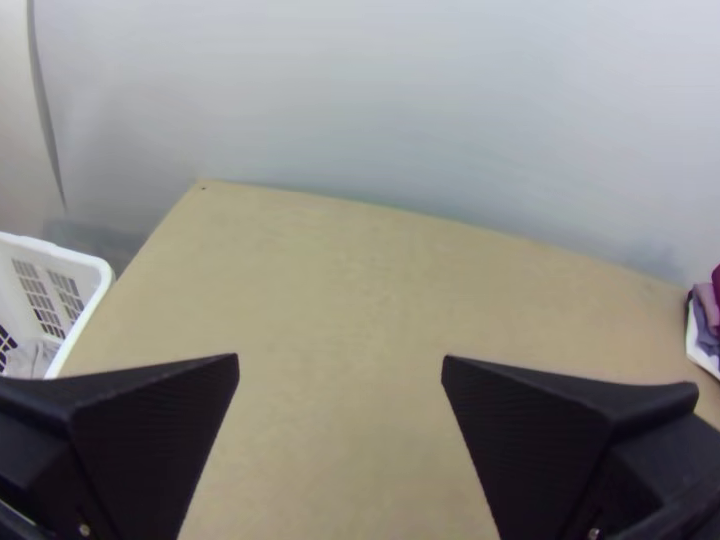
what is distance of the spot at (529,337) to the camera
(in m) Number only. 0.395
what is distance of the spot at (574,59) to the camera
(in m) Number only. 0.370
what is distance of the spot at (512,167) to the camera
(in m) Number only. 0.506
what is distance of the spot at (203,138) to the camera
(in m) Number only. 0.485
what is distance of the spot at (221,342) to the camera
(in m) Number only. 0.325
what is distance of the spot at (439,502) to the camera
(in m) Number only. 0.242
